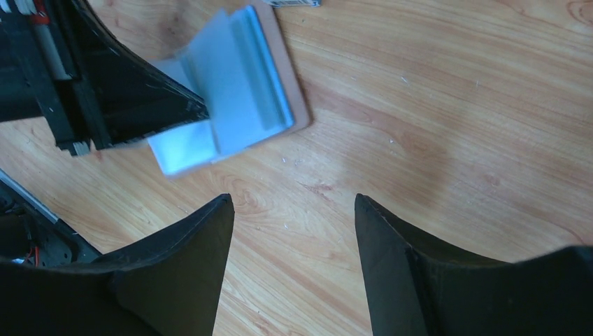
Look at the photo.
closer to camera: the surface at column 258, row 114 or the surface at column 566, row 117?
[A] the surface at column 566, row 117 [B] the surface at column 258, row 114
A
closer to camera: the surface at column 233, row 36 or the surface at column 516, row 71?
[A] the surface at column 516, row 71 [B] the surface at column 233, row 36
A
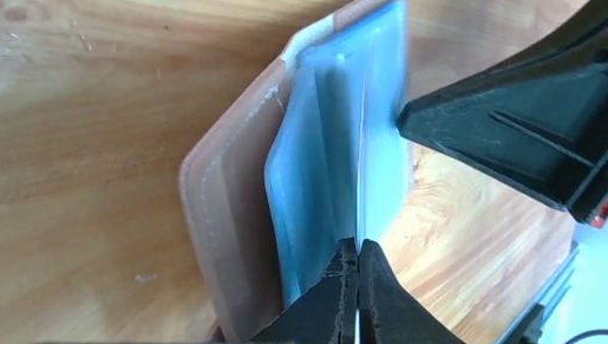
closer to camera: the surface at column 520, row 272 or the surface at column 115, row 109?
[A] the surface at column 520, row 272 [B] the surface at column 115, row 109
B
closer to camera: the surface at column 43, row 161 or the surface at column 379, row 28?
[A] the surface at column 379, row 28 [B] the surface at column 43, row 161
B
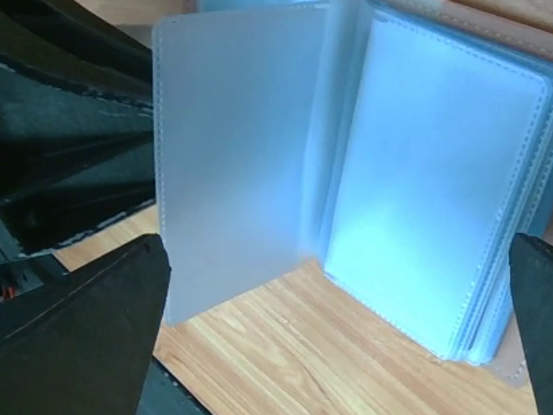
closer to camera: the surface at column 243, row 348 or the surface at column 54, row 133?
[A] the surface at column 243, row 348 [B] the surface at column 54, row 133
B
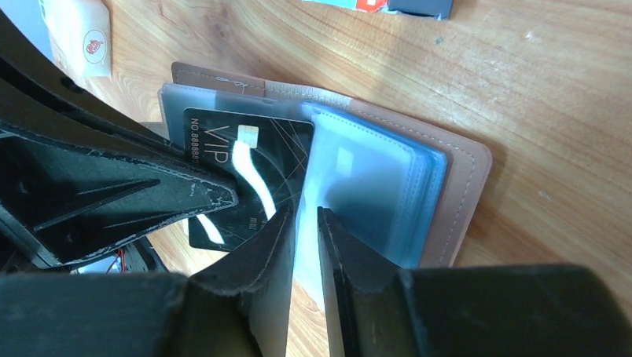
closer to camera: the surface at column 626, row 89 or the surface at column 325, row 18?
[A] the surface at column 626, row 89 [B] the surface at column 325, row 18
A
